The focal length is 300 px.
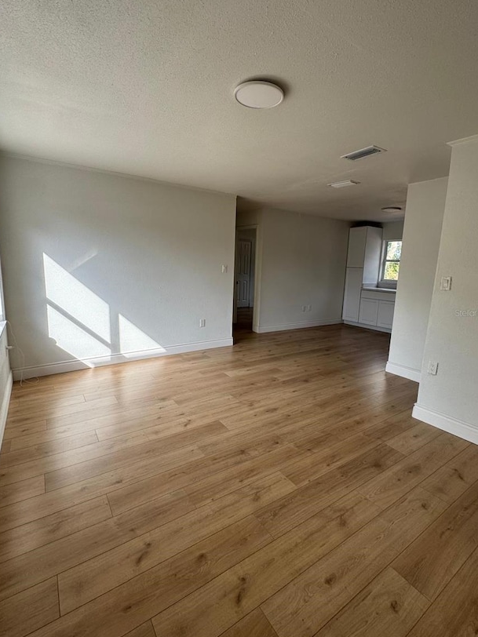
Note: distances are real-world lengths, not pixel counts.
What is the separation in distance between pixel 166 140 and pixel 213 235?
197cm

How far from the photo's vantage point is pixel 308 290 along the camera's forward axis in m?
6.38

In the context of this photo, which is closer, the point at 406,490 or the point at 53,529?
the point at 53,529

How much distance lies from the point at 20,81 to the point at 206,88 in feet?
3.58

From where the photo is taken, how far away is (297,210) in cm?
569

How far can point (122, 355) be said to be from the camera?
399 centimetres

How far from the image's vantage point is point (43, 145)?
9.03 feet

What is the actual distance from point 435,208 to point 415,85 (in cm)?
217

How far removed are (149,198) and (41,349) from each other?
2253 mm

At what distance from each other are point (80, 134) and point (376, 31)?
7.51 feet

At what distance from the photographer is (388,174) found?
320 cm

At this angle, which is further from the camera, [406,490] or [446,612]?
[406,490]

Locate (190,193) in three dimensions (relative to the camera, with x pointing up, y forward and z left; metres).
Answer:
(1.78, 4.15, 0.68)

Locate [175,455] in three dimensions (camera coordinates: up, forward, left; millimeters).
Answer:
(-978, 2140, 452)

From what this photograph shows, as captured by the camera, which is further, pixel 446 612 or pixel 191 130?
pixel 191 130

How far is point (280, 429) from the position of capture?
98.3 inches

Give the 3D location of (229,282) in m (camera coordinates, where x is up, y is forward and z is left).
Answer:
(0.59, 4.75, 0.15)

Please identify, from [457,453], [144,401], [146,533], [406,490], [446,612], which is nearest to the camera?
[446,612]

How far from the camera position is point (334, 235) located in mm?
6551

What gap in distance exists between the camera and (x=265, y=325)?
19.4 feet

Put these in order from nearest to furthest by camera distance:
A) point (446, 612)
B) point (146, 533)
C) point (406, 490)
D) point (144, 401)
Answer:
1. point (446, 612)
2. point (146, 533)
3. point (406, 490)
4. point (144, 401)

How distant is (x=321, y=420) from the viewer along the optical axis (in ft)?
8.73

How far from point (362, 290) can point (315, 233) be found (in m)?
1.67
